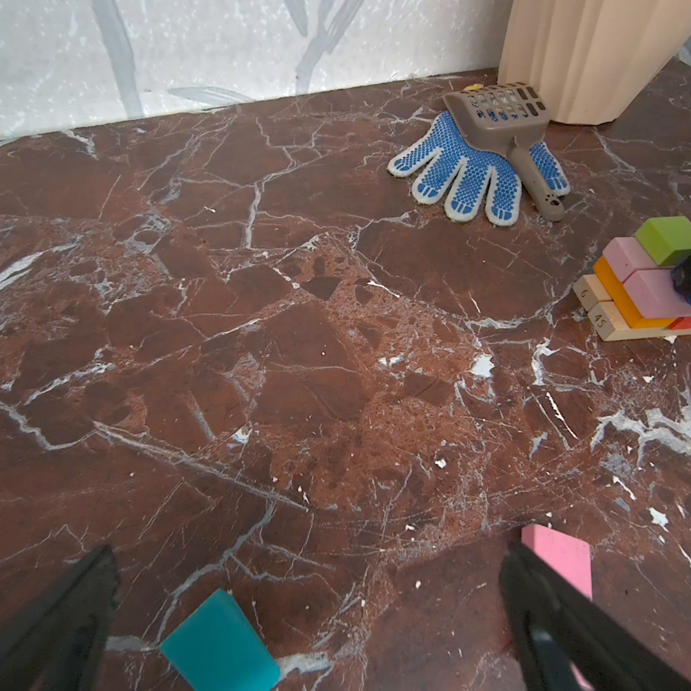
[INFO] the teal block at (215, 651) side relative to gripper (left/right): left
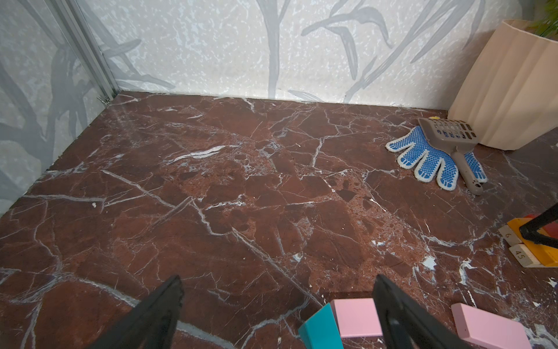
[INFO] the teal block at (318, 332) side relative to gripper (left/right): right
